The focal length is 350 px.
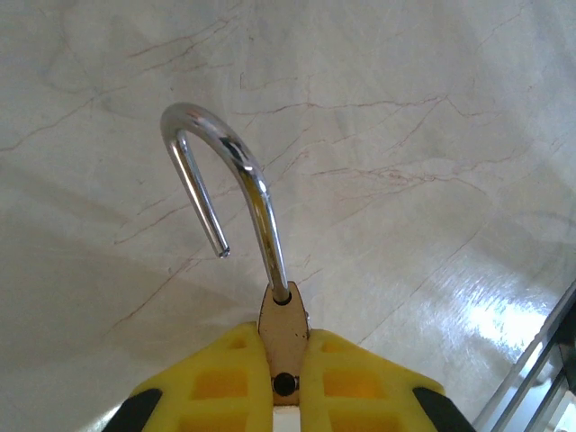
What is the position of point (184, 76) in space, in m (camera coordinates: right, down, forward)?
(-0.028, -0.040, 0.099)

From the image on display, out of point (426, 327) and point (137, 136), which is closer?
point (137, 136)

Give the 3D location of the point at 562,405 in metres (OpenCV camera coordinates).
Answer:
(0.192, 0.130, 0.241)

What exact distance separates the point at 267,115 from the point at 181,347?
0.076m

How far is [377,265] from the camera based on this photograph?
0.142 m

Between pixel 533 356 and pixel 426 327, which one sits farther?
pixel 533 356

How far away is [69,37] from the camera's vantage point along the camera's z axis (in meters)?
0.085

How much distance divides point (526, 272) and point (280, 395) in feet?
0.626

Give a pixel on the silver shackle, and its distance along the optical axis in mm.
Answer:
[236,162], 69 mm

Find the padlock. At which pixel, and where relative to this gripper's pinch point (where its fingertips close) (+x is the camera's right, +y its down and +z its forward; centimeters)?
[282,317], offset (-0.1, -1.0, -0.5)

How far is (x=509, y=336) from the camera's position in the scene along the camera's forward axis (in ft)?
0.656

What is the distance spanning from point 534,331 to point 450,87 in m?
0.161

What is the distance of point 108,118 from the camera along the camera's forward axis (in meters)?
0.090

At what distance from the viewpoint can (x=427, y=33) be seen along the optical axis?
5.92 inches

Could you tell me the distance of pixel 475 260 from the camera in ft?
0.582

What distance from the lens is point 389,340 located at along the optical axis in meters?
0.148

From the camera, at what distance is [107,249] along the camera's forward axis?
0.300 ft

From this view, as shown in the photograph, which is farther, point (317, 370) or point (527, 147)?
point (527, 147)
